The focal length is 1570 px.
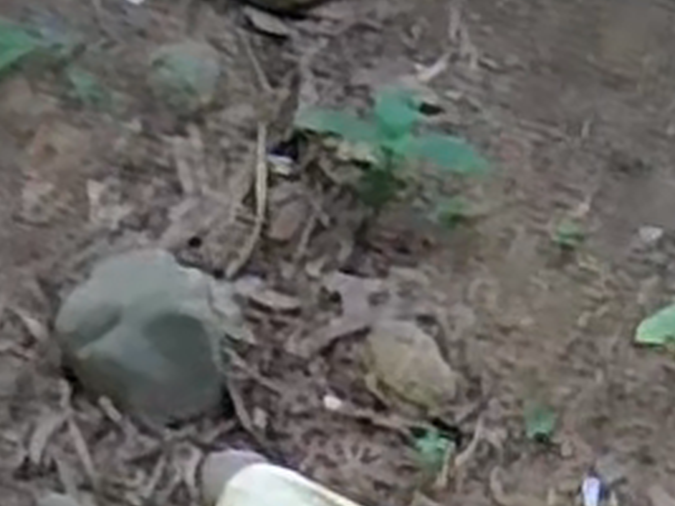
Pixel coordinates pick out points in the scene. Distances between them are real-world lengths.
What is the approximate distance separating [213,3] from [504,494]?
46.1 centimetres

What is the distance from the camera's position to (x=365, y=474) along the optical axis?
0.776 meters

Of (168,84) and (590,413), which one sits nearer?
(590,413)

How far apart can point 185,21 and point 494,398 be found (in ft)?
1.275

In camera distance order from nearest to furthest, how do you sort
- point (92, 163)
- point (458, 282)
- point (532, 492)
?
1. point (532, 492)
2. point (458, 282)
3. point (92, 163)

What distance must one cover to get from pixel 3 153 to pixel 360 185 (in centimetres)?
22.9

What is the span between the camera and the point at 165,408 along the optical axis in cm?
80.8

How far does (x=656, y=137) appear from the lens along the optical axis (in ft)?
3.064

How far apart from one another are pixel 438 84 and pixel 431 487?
314mm

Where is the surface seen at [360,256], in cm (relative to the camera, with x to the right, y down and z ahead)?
(1.3, 0.2, 88.8)

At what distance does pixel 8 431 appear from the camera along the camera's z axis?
81.6cm

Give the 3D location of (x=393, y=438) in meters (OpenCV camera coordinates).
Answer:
(0.028, 0.094, 0.793)

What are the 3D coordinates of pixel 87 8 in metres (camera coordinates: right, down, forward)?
(-0.169, -0.166, 1.084)

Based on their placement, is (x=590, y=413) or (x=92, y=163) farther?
(x=92, y=163)

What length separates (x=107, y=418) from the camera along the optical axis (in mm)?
804

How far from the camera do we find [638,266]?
2.834 ft

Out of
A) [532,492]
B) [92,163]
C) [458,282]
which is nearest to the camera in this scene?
[532,492]

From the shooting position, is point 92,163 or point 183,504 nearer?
point 183,504

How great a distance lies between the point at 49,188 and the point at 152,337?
0.194 meters

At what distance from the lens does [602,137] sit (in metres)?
0.940

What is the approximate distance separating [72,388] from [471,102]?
1.064 feet

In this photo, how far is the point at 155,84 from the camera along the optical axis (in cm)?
101.1

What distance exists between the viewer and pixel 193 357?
0.805m
